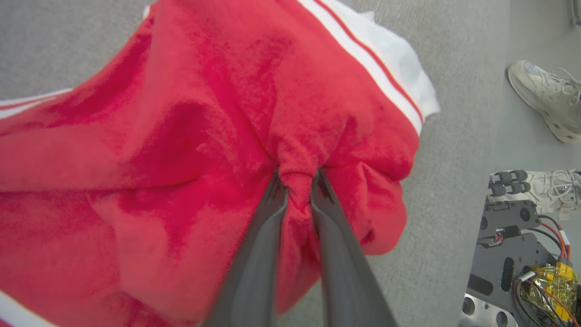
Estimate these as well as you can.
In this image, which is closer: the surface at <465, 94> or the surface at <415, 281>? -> the surface at <415, 281>
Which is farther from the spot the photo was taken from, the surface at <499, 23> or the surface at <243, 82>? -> the surface at <499, 23>
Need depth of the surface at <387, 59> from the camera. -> 13.8 cm
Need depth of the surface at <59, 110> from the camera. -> 11.2 cm
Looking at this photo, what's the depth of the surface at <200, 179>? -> 11.8 cm
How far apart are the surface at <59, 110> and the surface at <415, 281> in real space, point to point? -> 23.0 cm
